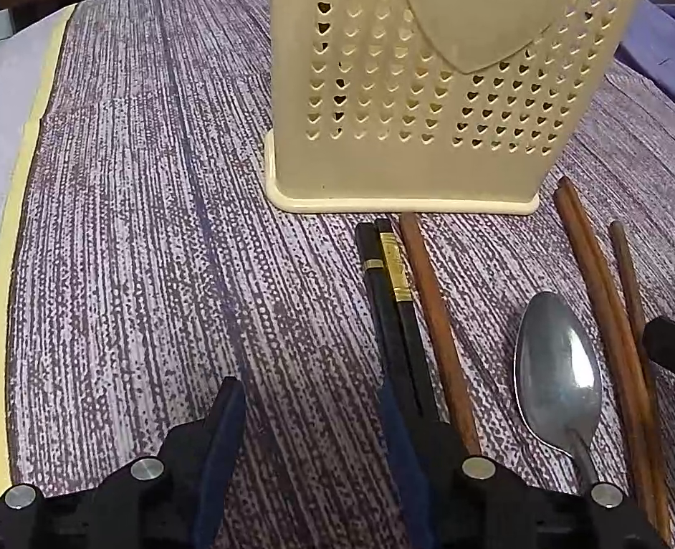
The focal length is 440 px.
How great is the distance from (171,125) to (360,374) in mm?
165

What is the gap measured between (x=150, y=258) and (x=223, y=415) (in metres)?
0.085

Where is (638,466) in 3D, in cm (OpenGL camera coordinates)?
(11.0, -6.9, -12.1)

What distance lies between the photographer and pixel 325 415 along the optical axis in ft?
0.429

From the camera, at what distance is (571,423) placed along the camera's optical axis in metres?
0.127

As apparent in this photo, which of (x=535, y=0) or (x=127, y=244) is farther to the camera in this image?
(x=127, y=244)

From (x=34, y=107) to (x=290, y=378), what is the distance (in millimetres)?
242

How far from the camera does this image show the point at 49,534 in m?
0.057

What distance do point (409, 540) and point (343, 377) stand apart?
0.185ft

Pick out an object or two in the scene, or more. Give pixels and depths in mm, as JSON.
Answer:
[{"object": "cream holder", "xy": [453, 28], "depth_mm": 123}, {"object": "black chopsticks", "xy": [392, 307], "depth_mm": 155}]

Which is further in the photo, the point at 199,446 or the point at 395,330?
the point at 395,330

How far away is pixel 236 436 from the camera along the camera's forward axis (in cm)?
10.4

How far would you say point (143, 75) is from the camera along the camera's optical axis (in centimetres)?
24.9

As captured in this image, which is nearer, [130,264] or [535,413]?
[535,413]

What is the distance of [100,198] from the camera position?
17.5cm

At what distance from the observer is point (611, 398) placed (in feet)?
0.466

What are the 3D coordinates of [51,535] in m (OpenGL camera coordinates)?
(-0.052, -0.049, -0.058)

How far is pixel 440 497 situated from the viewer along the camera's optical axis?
0.073 metres
